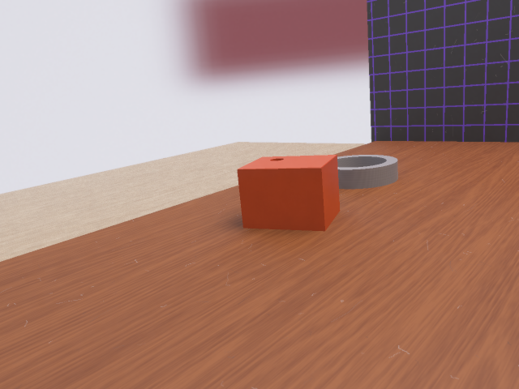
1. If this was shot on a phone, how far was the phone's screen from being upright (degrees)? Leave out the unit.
14
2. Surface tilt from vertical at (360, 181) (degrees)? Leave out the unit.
0
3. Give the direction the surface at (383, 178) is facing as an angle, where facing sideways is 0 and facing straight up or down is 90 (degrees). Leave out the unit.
0
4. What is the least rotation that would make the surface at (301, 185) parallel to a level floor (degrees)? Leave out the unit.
90
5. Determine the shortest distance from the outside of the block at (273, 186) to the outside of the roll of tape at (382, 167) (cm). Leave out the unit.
9.0
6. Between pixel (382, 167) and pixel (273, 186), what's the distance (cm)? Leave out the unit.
18.7
